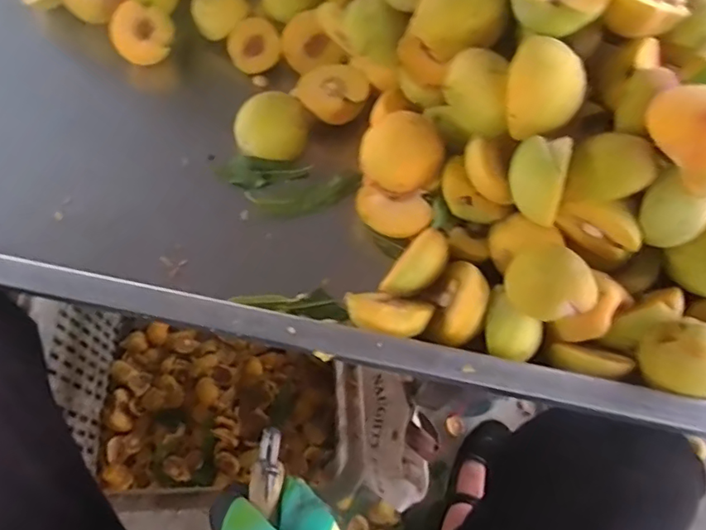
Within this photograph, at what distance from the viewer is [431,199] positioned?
0.440 metres

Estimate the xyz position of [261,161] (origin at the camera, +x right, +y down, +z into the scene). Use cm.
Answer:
(-8.4, -9.5, 49.3)

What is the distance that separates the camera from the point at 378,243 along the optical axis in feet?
1.526

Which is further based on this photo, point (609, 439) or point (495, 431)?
point (495, 431)

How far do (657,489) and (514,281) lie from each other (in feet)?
0.627

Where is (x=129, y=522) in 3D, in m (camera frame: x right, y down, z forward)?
(-0.284, 0.327, 0.671)

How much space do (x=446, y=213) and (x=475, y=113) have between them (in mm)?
77

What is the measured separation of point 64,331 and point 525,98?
0.560 meters

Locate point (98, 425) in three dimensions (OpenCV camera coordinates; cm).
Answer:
(-34.9, 21.9, 71.9)

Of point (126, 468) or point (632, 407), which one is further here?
point (126, 468)

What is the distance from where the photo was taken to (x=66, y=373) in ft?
2.052

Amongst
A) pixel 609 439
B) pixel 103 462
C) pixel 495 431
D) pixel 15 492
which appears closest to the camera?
pixel 15 492

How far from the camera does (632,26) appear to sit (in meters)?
0.394

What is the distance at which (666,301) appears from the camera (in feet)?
1.281

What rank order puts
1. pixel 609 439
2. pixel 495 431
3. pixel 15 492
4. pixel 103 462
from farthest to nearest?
1. pixel 103 462
2. pixel 495 431
3. pixel 609 439
4. pixel 15 492

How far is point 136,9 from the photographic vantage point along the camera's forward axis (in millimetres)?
517

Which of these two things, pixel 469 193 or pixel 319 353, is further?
pixel 469 193

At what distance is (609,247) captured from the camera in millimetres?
405

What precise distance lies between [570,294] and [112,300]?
316mm

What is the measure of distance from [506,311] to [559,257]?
50mm

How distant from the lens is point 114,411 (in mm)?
729

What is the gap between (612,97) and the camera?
15.79 inches

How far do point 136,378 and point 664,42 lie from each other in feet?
2.388
